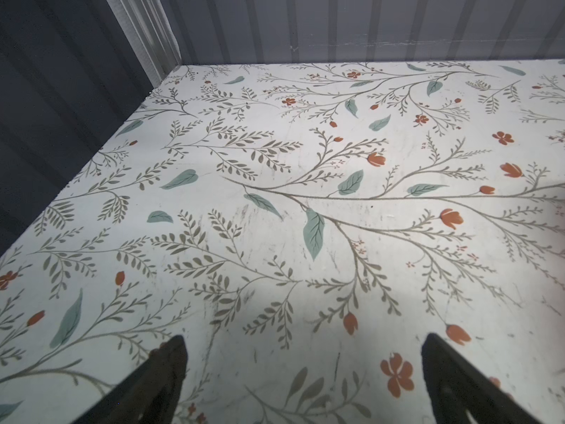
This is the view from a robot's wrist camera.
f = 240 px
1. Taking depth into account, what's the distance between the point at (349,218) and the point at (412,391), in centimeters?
10.0 centimeters
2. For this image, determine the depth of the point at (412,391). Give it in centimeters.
11.0 centimeters
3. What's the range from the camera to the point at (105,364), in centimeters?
14.2 centimeters
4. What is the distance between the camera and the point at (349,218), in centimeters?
17.2 centimeters
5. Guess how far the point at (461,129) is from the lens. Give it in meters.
0.209 meters
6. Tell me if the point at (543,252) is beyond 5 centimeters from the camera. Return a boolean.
True
